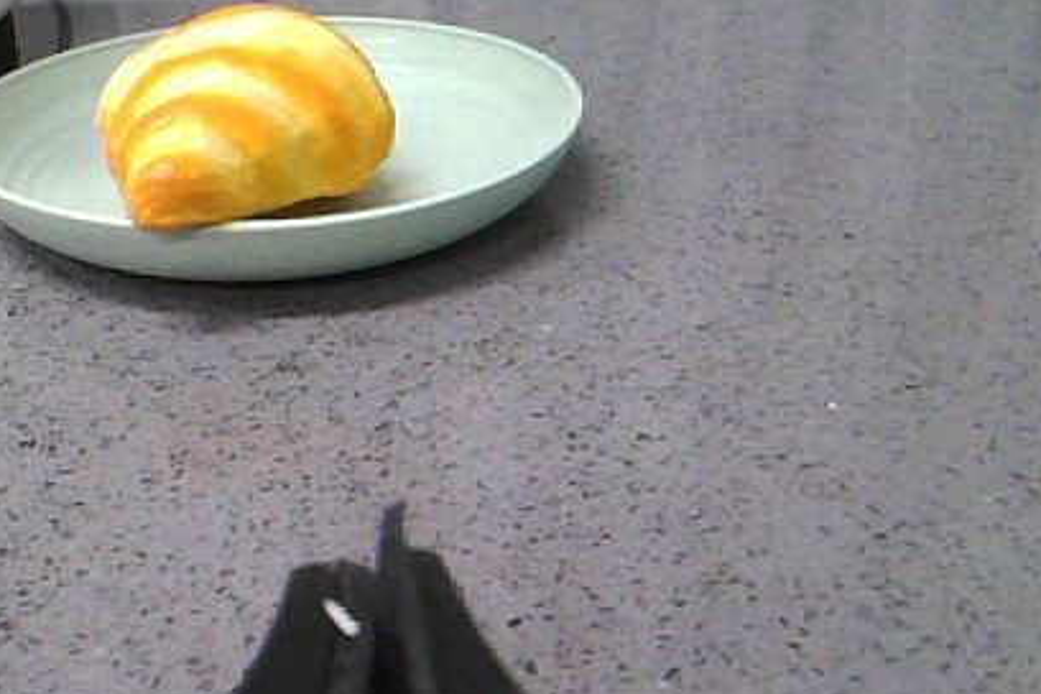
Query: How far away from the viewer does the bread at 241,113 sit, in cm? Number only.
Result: 31.5
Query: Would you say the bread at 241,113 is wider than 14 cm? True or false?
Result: false
